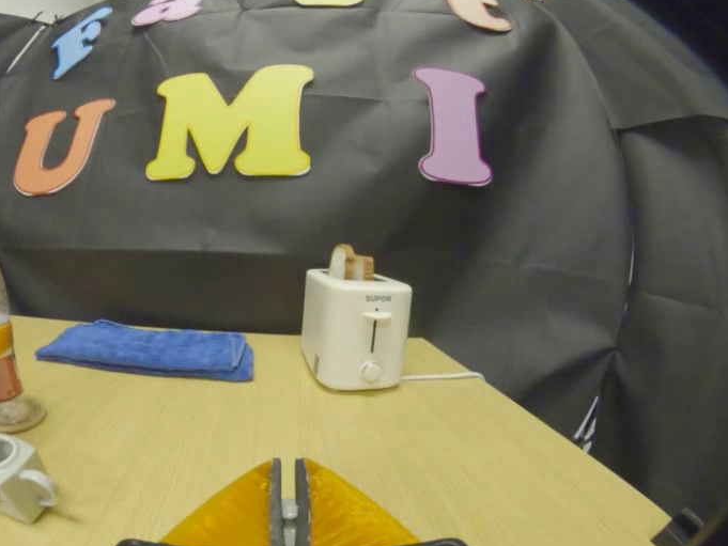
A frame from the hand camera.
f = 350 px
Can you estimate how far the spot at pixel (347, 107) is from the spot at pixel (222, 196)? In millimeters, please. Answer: 323mm.
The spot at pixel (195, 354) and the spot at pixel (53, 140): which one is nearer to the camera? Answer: The spot at pixel (195, 354).
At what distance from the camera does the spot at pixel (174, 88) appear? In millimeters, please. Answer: 579mm.
